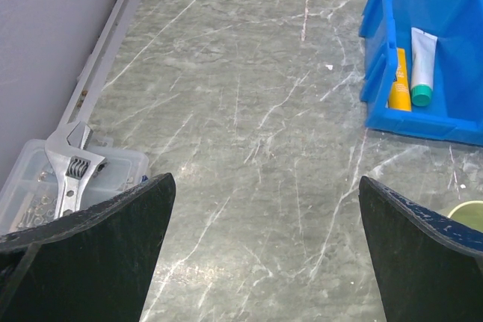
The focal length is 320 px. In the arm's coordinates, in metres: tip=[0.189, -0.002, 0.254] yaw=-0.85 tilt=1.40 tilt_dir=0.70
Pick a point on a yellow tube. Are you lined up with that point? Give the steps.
Yellow tube: at (399, 101)
Going straight down, the gripper lands at: (245, 265)
Offset right in the image ≈ 0.205 m
Offset up in the image ≈ 0.222 m
Image right, in the arm's axes = (cos(yaw), sin(yaw)) = (cos(-0.85), sin(-0.85)) = (0.660, -0.751)
Image up, in the arm's axes = (-sin(yaw), cos(yaw)) = (0.751, 0.660)
Move = offset right · image right + offset up · image up = 0.205 · (0.660, -0.751) + 0.222 · (0.751, 0.660) = (0.302, -0.007) m
Goal = tip + move = (0.189, -0.002) + (0.302, -0.007) = (0.491, -0.009) m
Length of the move = √(0.302² + (-0.007)²) = 0.302 m
Lined up (within 0.02 m)? 0.302 ≥ 0.02, so no
